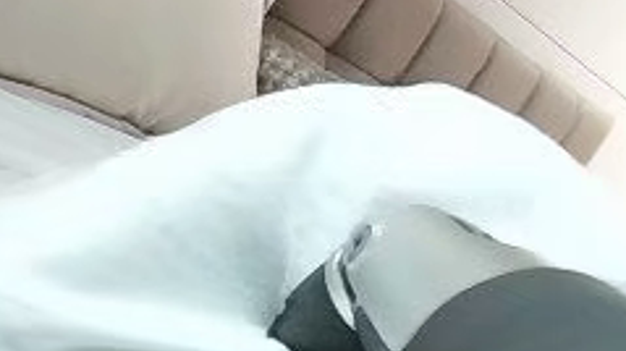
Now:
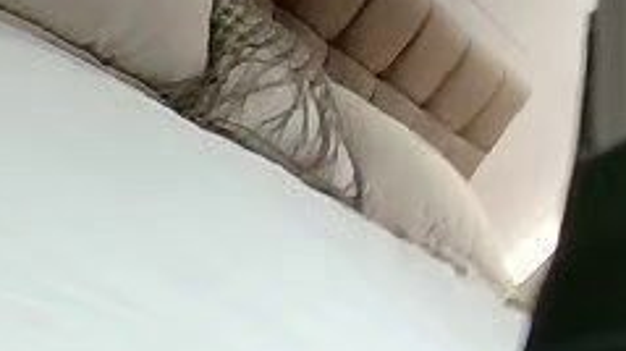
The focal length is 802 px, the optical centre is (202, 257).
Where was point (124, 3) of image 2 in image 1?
[165, 67]
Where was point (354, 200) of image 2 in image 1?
hidden
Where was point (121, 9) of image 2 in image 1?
[162, 73]
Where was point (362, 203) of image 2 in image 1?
hidden
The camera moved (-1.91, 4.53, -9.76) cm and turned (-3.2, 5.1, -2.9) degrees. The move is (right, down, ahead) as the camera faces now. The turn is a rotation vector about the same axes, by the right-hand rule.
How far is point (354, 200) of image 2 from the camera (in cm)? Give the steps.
In image 1: hidden, so can't triangulate
Depth ≈ 154.3 cm
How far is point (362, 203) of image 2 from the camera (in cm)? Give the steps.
In image 1: hidden, so can't triangulate
Depth ≈ 155.7 cm
